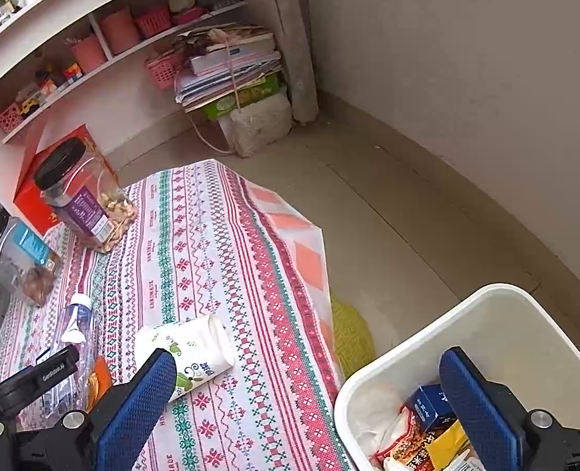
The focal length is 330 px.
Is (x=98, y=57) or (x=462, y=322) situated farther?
(x=98, y=57)

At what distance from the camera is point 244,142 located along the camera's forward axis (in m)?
0.97

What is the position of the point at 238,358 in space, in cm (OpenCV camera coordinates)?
(-5.1, 11.9, 29.8)

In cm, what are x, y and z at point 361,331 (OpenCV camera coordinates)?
(12.2, 16.4, 52.8)

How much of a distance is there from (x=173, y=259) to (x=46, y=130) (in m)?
1.09

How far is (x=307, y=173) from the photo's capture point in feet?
2.93

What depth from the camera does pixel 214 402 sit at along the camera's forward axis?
0.896 feet

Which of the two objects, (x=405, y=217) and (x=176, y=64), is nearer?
(x=405, y=217)

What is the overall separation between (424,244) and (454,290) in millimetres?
126

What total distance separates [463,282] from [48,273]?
768 millimetres

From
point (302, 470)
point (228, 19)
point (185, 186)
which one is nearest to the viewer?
point (302, 470)

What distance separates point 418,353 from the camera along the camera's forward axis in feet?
0.90

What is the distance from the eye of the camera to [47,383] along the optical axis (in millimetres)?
185

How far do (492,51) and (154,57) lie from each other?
1.08 m

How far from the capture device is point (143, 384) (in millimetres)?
85

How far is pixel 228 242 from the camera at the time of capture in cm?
40.4

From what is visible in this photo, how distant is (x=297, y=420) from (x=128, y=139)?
1.31 metres

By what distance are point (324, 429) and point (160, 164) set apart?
1.15m

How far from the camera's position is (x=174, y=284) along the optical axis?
1.237 ft

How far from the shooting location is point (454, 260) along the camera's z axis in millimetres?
604

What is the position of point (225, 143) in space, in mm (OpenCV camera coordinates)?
(-218, -311, 1054)

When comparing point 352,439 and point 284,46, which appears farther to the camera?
point 284,46

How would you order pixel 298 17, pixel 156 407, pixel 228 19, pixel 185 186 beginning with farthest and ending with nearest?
1. pixel 228 19
2. pixel 298 17
3. pixel 185 186
4. pixel 156 407
